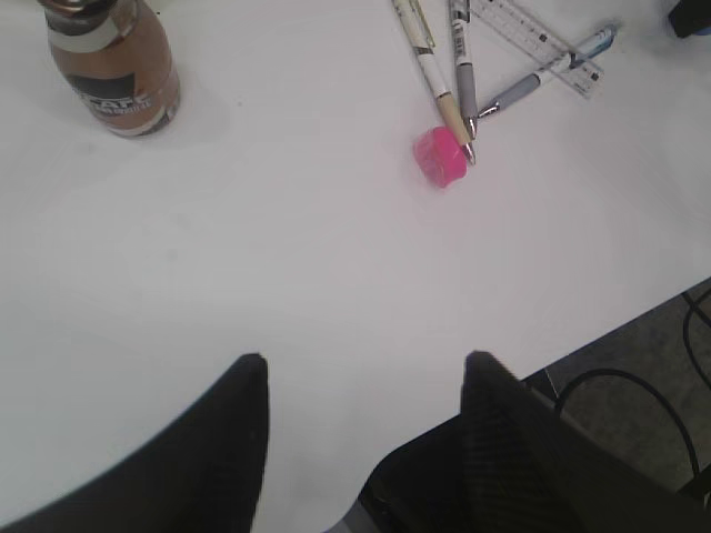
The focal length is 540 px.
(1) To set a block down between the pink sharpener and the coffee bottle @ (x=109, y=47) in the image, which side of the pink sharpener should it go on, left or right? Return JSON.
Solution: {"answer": "left"}
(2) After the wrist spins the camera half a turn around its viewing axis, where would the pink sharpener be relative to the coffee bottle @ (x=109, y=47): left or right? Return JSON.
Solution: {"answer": "left"}
